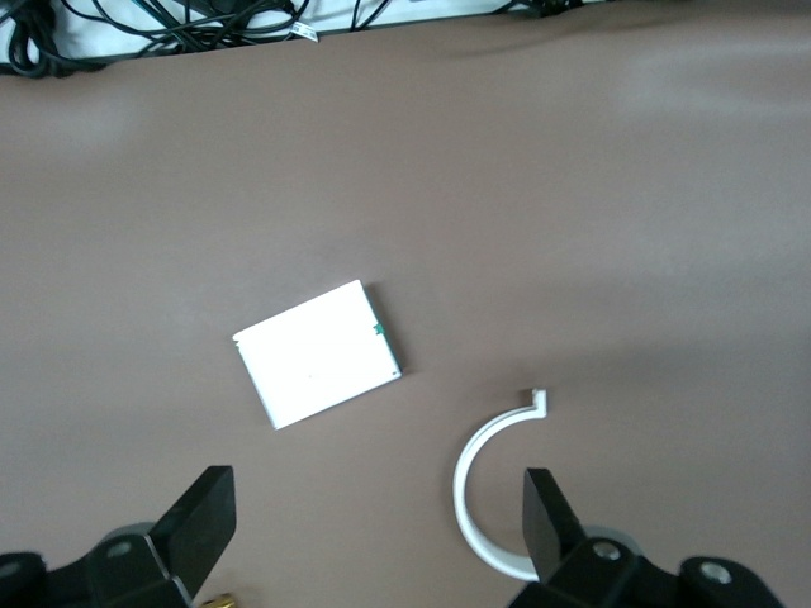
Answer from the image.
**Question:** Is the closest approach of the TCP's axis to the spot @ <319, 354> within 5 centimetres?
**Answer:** no

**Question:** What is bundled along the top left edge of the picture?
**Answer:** Black cables

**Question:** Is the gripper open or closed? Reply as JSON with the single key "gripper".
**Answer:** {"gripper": "open"}

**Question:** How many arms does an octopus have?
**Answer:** An octopus has eight arms.

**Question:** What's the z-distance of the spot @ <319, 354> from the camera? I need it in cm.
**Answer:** 46.0 centimetres

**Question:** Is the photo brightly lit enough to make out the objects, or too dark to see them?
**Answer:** Bright enough

